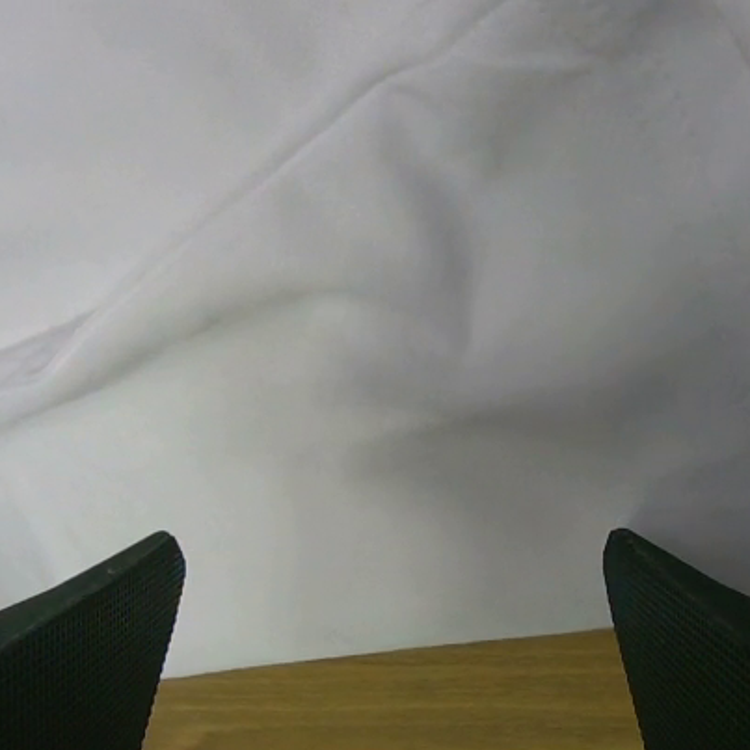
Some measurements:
- Robot, is the white cloth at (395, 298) under 3.5 cm from your finger tips?
[a] Yes [b] No
- [b]
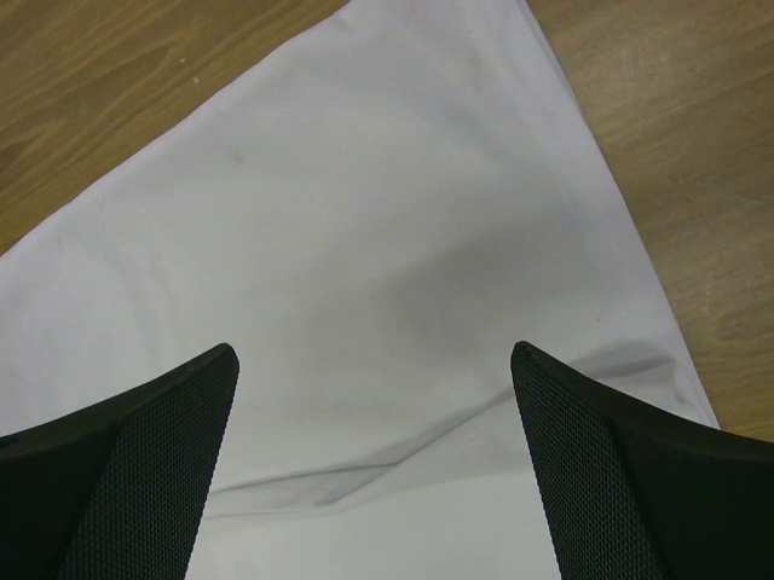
- Robot, is the white cloth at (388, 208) under 10 cm from your finger tips?
[a] Yes [b] No
- [a]
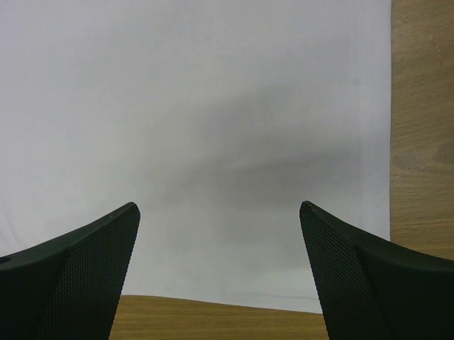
- Robot, is the white cloth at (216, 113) under 5.1 cm from your finger tips?
[a] No [b] Yes
- [a]
